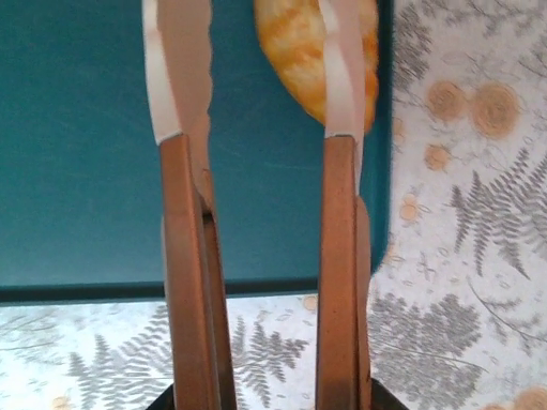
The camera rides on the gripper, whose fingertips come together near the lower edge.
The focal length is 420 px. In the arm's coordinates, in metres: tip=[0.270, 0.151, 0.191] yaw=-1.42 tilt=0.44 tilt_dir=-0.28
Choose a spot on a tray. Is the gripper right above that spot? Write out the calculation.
Tray: at (41, 186)
Where the gripper would land: (217, 292)
Gap right in the picture ≈ -0.103 m
Gap up in the picture ≈ 0.068 m
Picture right, in the arm's axes = (cos(yaw), sin(yaw)) = (cos(-1.42), sin(-1.42)) = (0.150, -0.989)
Picture up, in the arm's axes = (-sin(yaw), cos(yaw)) = (0.989, 0.150)
Move = gap right * picture right + gap up * picture up = -0.103 * (0.150, -0.989) + 0.068 * (0.989, 0.150) = (0.052, 0.112) m
Target = tip + move = (0.270, 0.151) + (0.052, 0.112) = (0.322, 0.263) m
Length of the move = sqrt(0.052^2 + 0.112^2) = 0.123 m
Lined up (within 0.02 m)? 0.123 >= 0.02, so no
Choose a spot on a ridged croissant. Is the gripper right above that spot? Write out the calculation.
Ridged croissant: at (290, 27)
Where the gripper would land: (217, 292)
Gap right in the picture ≈ 0.040 m
Gap up in the picture ≈ 0.150 m
Picture right, in the arm's axes = (cos(yaw), sin(yaw)) = (cos(-1.42), sin(-1.42)) = (0.150, -0.989)
Picture up, in the arm's axes = (-sin(yaw), cos(yaw)) = (0.989, 0.150)
Move = gap right * picture right + gap up * picture up = 0.040 * (0.150, -0.989) + 0.150 * (0.989, 0.150) = (0.154, -0.017) m
Target = tip + move = (0.270, 0.151) + (0.154, -0.017) = (0.424, 0.134) m
Length of the move = sqrt(0.154^2 + (-0.017)^2) = 0.155 m
Lined up (within 0.02 m)? 0.155 >= 0.02, so no
